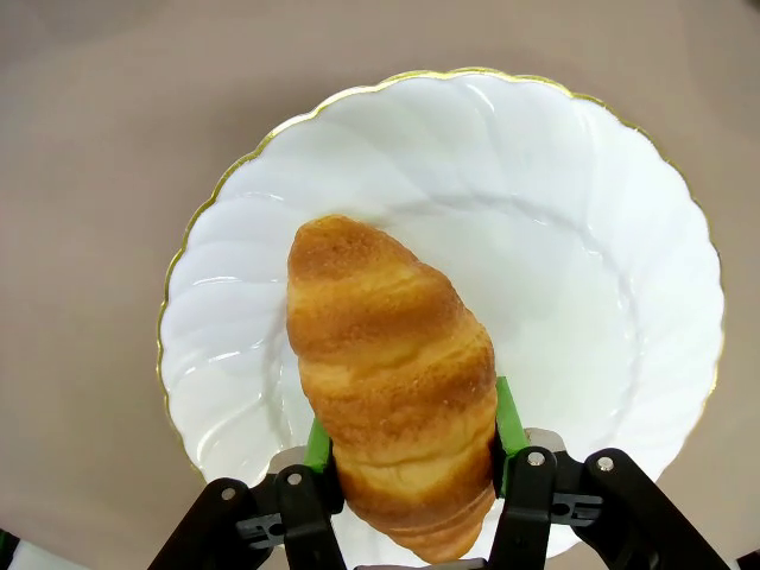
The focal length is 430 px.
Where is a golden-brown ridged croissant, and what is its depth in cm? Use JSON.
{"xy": [388, 344], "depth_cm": 10.9}
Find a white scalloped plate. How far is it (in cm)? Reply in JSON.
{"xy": [565, 232], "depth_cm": 13.1}
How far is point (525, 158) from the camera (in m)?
0.12
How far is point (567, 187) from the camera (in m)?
0.12
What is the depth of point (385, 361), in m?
0.11
